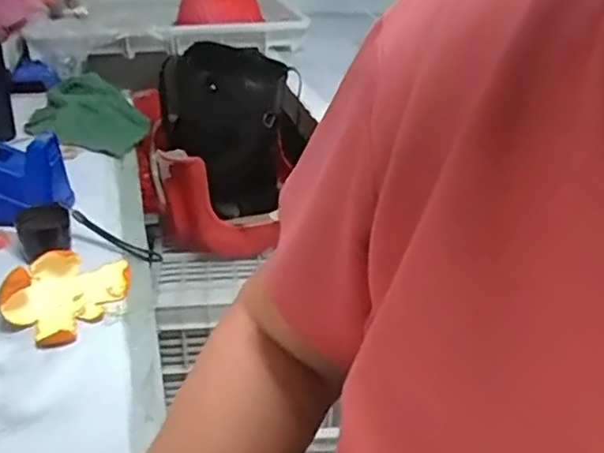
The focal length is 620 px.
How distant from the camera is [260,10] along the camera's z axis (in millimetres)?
1441

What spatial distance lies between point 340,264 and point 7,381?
34.4cm

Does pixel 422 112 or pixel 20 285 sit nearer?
pixel 422 112

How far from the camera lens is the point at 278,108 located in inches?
36.02

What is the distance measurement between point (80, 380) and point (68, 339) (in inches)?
1.76

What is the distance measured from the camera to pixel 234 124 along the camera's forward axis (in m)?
0.846

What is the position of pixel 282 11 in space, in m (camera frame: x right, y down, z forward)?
(-0.047, -0.509, 1.458)

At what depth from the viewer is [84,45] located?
4.206 ft

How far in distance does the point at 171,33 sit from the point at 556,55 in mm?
1196

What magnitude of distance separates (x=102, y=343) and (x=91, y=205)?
0.269 meters

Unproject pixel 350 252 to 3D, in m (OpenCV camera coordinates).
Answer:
(0.021, 0.011, 0.269)

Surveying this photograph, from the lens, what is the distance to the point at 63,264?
1.855ft

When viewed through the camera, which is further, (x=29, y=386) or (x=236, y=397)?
(x=29, y=386)

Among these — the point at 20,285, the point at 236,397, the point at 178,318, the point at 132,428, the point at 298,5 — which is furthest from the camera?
the point at 298,5

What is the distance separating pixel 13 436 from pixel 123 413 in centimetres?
7.8

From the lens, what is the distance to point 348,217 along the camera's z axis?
0.266 m

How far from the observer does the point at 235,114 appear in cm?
85.2

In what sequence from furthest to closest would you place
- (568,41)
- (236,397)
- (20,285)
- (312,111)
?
(312,111) → (20,285) → (236,397) → (568,41)

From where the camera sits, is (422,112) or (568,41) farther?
(422,112)

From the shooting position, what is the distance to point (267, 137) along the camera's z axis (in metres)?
0.907

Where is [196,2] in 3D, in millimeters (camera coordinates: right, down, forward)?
(-239, -508, 1391)

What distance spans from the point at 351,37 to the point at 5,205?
41.82 inches

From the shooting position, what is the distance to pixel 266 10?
1.444m
